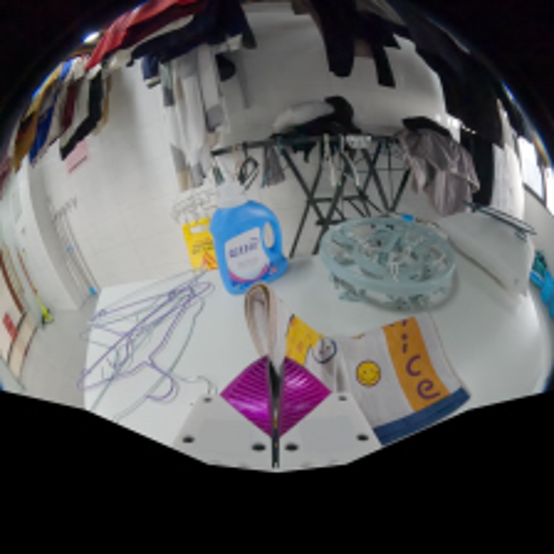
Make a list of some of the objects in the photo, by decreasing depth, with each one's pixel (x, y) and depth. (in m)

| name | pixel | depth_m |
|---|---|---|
| yellow packet | [201, 248] | 1.426 |
| gray cloth | [273, 174] | 1.105 |
| black folding drying rack | [327, 211] | 1.034 |
| blue detergent bottle | [246, 233] | 0.409 |

